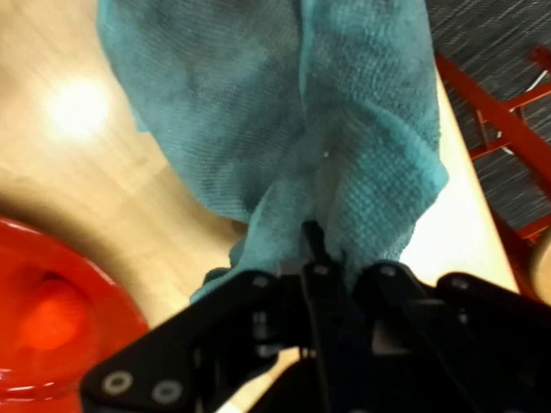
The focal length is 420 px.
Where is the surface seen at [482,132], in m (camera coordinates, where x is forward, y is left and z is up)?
(1.247, -0.595, 0.215)

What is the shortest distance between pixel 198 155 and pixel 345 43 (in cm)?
9.0

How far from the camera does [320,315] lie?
9.8 centimetres

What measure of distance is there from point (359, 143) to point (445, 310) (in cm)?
6.2

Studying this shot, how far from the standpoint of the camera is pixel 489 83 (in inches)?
49.43

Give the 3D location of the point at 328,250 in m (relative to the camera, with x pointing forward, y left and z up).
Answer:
(0.142, -0.017, -0.015)

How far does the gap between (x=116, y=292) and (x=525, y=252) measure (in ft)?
2.738

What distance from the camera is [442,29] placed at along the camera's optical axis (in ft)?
3.803

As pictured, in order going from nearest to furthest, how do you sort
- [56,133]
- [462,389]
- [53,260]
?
1. [462,389]
2. [56,133]
3. [53,260]

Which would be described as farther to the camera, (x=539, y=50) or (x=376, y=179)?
(x=539, y=50)

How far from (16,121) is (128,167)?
0.205 feet

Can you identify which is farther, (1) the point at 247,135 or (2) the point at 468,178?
(2) the point at 468,178

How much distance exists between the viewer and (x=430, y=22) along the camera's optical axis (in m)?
1.148

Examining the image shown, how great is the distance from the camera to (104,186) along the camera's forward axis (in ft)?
0.809

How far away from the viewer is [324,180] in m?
0.154

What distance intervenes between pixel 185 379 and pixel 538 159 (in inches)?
35.58

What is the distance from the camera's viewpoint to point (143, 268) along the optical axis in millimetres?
287

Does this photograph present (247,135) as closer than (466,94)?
Yes

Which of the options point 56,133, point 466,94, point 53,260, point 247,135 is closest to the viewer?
point 247,135

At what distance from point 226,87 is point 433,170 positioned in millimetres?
102

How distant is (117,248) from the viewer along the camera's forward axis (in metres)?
0.275

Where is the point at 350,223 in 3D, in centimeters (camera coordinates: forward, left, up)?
(13.5, -2.4, -0.6)

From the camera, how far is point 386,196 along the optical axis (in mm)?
136
